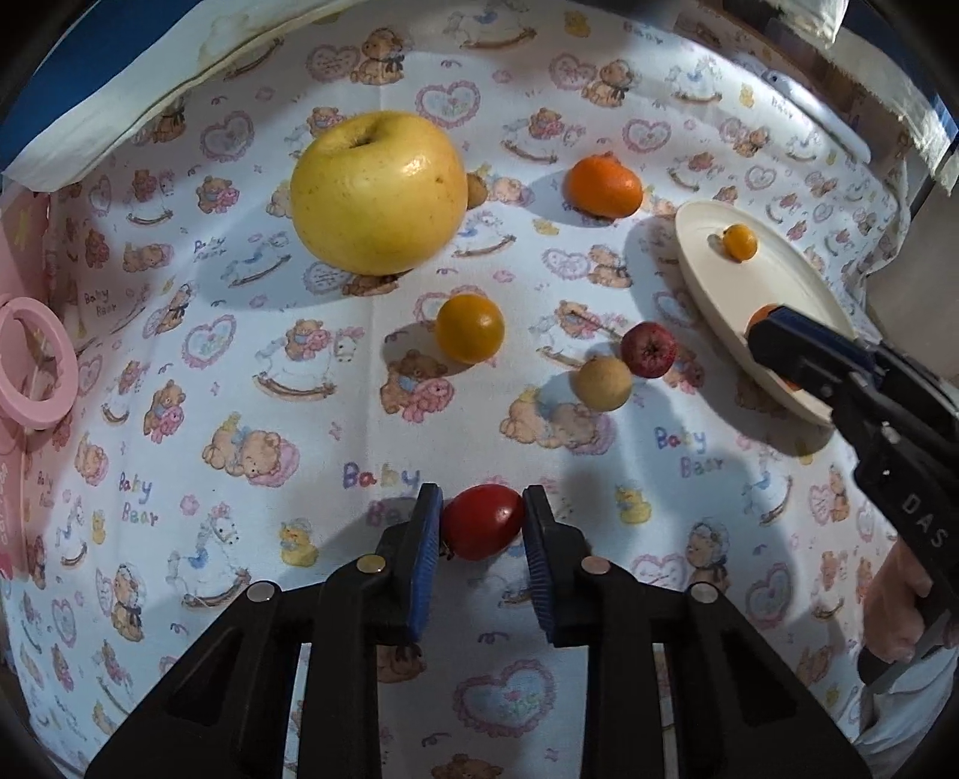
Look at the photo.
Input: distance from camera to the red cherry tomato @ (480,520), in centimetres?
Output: Roughly 10.8 cm.
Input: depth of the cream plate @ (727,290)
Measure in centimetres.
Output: 19.7 cm from the camera.
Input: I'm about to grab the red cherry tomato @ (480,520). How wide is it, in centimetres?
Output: About 2.8 cm, judging by the image.
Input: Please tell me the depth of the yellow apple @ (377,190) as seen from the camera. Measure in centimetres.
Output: The yellow apple @ (377,190) sits about 12.2 cm away.
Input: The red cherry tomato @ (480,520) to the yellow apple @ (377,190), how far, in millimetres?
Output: Best guess: 125 mm.
